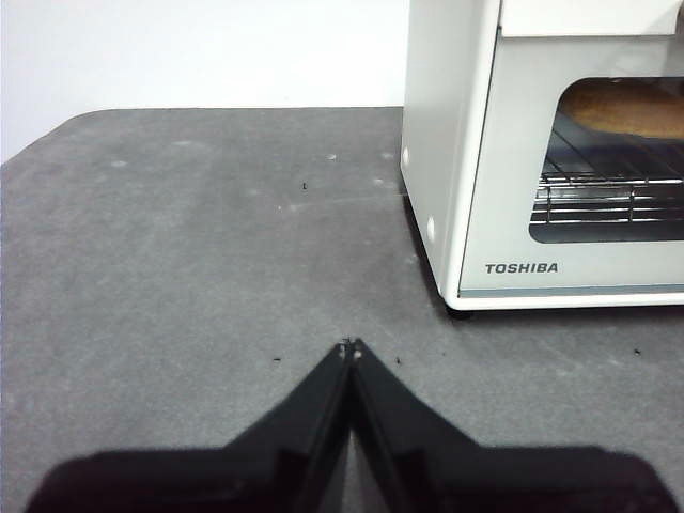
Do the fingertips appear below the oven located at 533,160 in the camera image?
yes
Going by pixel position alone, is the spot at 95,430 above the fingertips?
no
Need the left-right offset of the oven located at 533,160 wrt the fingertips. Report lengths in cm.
8.7 cm right
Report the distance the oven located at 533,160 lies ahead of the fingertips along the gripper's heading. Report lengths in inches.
approximately 5.2 in
